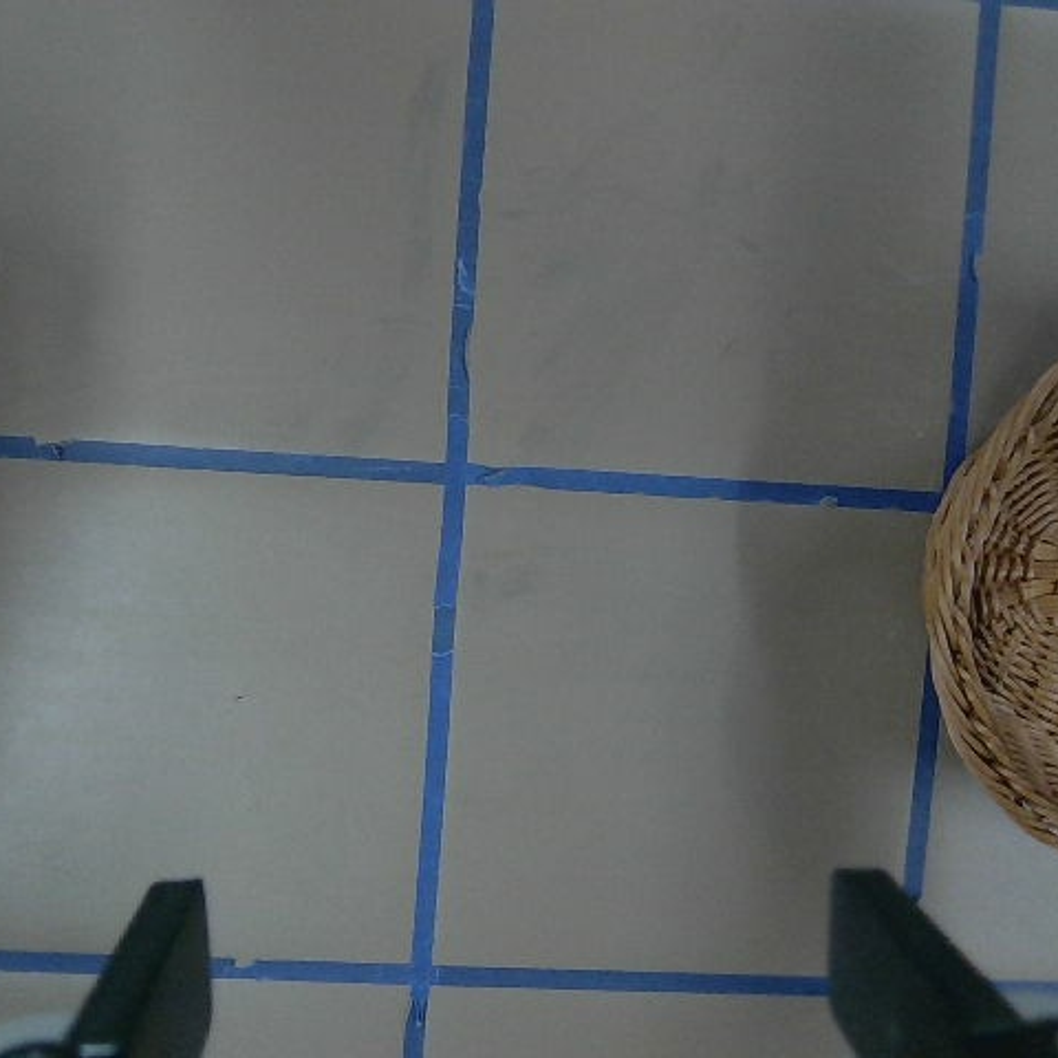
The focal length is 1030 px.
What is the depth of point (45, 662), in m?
0.468
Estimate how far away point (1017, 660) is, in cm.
48.0
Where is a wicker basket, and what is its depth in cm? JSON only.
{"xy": [1032, 545], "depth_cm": 47.6}
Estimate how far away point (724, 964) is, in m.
0.497
